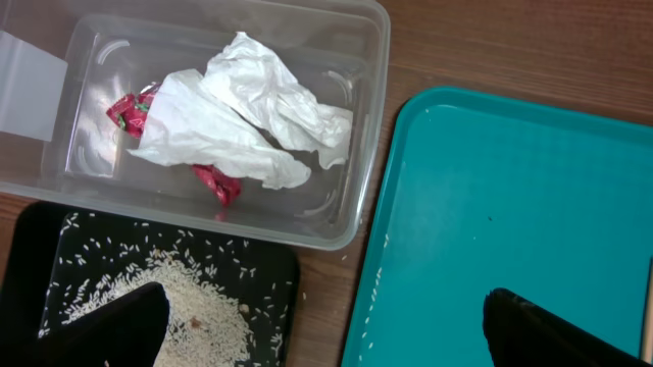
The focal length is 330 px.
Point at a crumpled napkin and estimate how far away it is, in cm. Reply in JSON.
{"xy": [235, 116], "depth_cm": 30.9}
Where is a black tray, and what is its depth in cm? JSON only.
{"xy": [61, 245], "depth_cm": 34.0}
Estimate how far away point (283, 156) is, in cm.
30.4
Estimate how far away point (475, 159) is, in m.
0.330
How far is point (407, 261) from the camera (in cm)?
32.6
